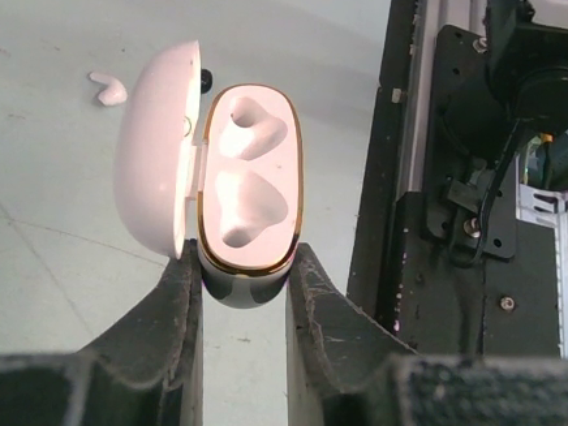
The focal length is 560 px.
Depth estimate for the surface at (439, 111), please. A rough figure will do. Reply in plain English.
Roughly 43 cm from the viewpoint.

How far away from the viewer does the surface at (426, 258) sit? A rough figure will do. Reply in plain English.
That's 38 cm.

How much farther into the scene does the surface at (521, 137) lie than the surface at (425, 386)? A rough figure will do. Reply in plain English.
The gap is 32 cm.

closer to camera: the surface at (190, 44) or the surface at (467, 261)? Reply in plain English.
Looks like the surface at (190, 44).

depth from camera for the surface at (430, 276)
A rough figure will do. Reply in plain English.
Depth: 38 cm.

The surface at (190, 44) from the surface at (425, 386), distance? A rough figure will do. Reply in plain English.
I get 10 cm.

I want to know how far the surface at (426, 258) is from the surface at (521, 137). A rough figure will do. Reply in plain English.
That's roughly 10 cm.

